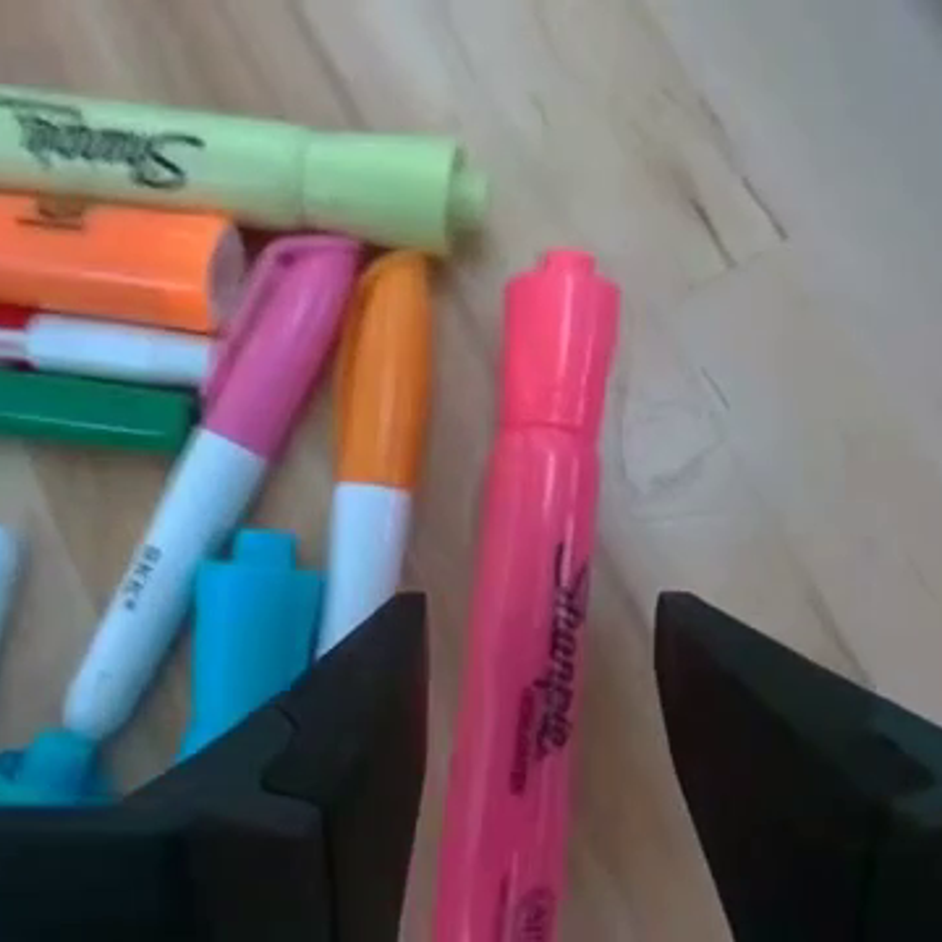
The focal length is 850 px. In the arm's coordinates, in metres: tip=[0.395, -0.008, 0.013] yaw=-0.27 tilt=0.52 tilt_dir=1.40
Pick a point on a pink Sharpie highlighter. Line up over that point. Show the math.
Pink Sharpie highlighter: pixel (514, 762)
Going straight down, the gripper lands at: (541, 620)
Gap right in the image ≈ -0.003 m
Gap up in the image ≈ -0.019 m
Image right, in the arm's axes = (cos(yaw), sin(yaw)) = (cos(-0.27), sin(-0.27)) = (0.964, -0.267)
Image up, in the arm's axes = (-sin(yaw), cos(yaw)) = (0.267, 0.964)
Move = gap right × image right + gap up × image up = -0.003 × (0.964, -0.267) + (-0.019) × (0.267, 0.964) = (-0.008, -0.018) m
Goal = tip + move = (0.395, -0.008) + (-0.008, -0.018) = (0.387, -0.026) m
Length of the move = √((-0.008)² + (-0.018)²) = 0.01970 m
Lined up to begin with (within 0.02 m)? 0.01970 < 0.02, so yes
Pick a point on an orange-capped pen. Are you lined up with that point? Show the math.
Orange-capped pen: pixel (385, 362)
Going straight down, the gripper lands at: (541, 620)
Gap right in the image ≈ -0.023 m
Gap up in the image ≈ 0.039 m
Image right, in the arm's axes = (cos(yaw), sin(yaw)) = (cos(-0.27), sin(-0.27)) = (0.964, -0.267)
Image up, in the arm's axes = (-sin(yaw), cos(yaw)) = (0.267, 0.964)
Move = gap right × image right + gap up × image up = -0.023 × (0.964, -0.267) + 0.039 × (0.267, 0.964) = (-0.012, 0.044) m
Goal = tip + move = (0.395, -0.008) + (-0.012, 0.044) = (0.383, 0.036) m
Length of the move = √((-0.012)² + 0.044²) = 0.046 m
Lined up (within 0.02 m)? 0.046 ≥ 0.02, so no
